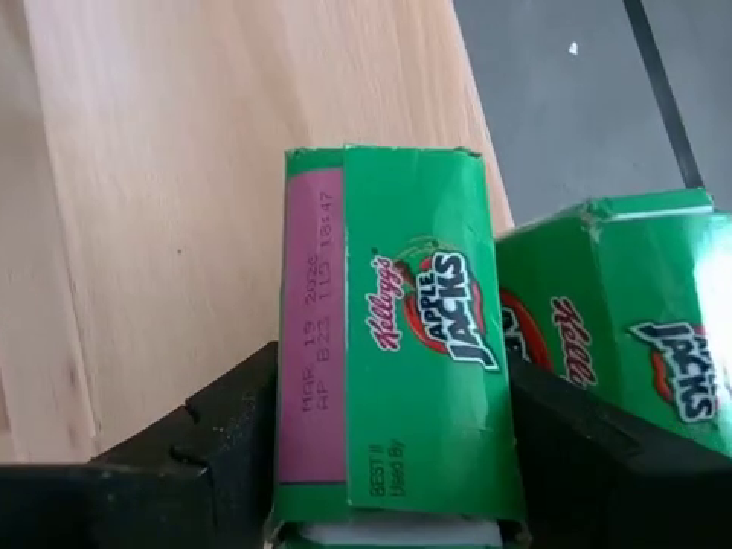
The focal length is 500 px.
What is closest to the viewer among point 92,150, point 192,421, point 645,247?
point 192,421

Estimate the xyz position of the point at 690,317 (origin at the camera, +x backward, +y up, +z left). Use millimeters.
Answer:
(-108, -9, -69)

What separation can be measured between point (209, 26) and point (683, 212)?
19.7 centimetres

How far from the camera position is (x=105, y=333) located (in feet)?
0.608

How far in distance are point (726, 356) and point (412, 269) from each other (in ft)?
0.246

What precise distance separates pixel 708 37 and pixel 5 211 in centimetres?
210.1

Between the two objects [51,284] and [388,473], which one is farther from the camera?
[51,284]

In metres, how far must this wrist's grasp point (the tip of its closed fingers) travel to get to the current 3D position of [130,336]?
0.124

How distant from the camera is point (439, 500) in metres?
0.075

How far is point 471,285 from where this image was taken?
8.8 cm

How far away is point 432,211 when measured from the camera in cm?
9.0

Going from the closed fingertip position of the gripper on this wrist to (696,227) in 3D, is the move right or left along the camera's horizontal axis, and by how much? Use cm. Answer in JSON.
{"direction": "right", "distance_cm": 7.0}

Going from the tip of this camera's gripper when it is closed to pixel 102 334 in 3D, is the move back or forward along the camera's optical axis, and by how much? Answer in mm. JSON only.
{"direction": "forward", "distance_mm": 75}

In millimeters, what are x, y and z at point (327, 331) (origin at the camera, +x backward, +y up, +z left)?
(-83, -10, 7)

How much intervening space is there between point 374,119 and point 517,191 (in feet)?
4.138

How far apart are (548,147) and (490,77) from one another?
0.867ft

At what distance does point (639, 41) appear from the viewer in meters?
1.635

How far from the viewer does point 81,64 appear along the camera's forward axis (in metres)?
0.197

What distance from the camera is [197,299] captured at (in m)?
0.196

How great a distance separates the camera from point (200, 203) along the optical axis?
0.202m

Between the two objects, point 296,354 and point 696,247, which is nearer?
point 296,354

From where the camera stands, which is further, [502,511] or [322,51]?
[322,51]

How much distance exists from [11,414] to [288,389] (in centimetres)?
30.8

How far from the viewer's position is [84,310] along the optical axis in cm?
18.5

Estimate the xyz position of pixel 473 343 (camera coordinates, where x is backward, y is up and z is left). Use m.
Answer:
(-0.084, -0.012, -0.018)

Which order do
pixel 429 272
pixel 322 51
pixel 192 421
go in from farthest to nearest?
1. pixel 322 51
2. pixel 429 272
3. pixel 192 421

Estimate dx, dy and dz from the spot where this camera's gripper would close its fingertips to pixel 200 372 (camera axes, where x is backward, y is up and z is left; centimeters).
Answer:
(-8.3, -2.0, 7.0)
